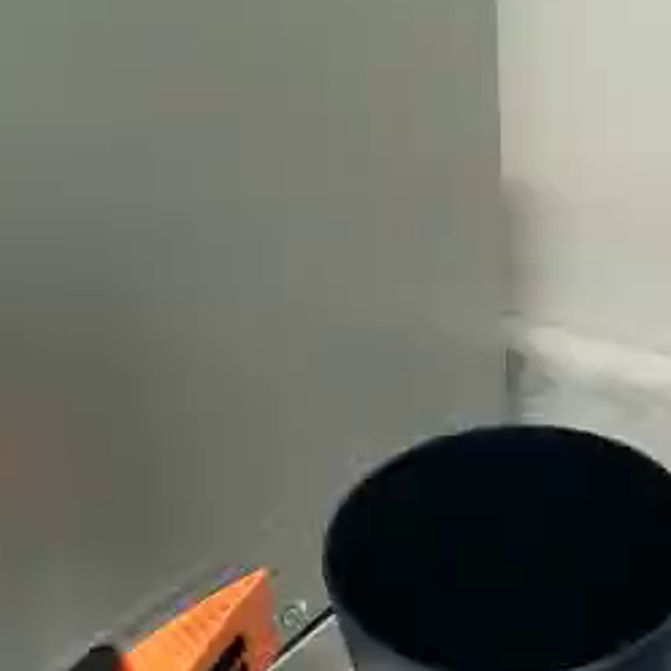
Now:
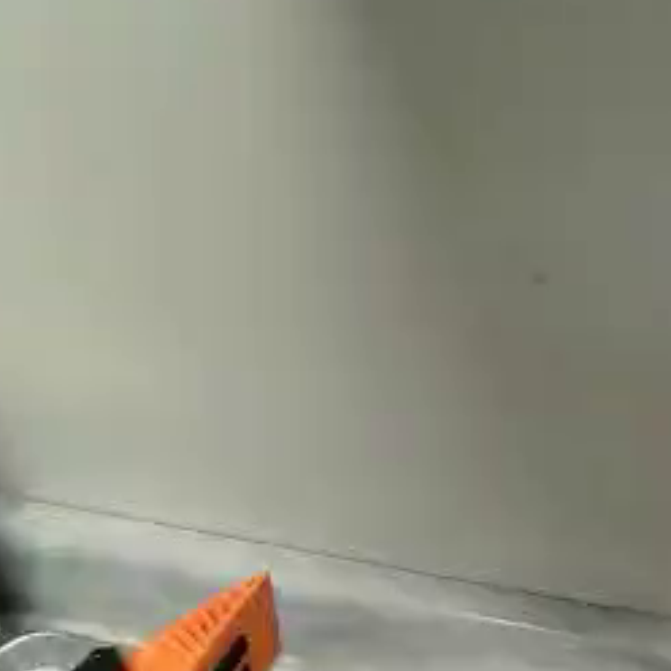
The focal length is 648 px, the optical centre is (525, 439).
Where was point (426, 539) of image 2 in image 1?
out of view
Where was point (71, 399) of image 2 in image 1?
out of view
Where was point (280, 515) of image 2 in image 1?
out of view
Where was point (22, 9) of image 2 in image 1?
out of view
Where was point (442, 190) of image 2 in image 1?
out of view
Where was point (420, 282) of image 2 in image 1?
out of view
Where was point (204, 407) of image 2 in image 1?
out of view
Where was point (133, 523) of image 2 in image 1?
out of view
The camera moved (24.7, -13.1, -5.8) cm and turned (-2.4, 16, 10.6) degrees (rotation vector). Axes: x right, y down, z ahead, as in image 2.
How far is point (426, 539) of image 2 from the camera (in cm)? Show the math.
In image 1: out of view, so can't triangulate
Depth by eye ≈ 40.0 cm
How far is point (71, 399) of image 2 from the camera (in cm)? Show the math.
In image 1: out of view, so can't triangulate
Depth by eye ≈ 40.4 cm
